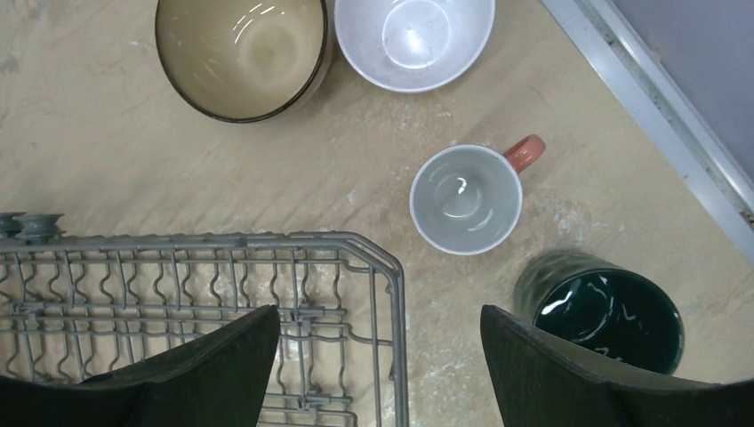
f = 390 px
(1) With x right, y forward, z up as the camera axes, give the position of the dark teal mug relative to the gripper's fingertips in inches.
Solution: (6.3, 5.9, -1.1)
